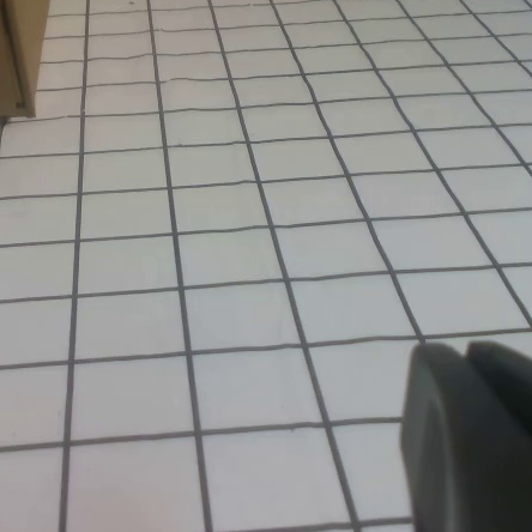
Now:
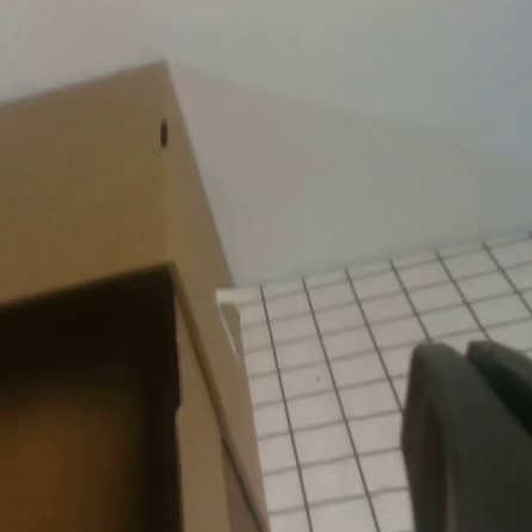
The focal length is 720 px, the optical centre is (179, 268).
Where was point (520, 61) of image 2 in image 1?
out of view
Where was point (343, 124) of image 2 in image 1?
out of view
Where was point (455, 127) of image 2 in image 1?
out of view
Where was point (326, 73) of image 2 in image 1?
out of view
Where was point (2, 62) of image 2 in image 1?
out of view
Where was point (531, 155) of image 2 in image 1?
out of view
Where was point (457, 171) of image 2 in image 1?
out of view
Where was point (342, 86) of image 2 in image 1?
out of view
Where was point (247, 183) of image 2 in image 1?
out of view
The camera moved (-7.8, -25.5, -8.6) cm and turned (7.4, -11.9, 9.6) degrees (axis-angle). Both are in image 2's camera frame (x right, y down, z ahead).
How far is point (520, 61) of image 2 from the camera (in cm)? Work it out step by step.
In image 1: out of view, so can't triangulate
Depth by eye ≈ 67.6 cm
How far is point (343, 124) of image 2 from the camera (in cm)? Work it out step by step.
In image 1: out of view, so can't triangulate
Depth by eye ≈ 71.8 cm
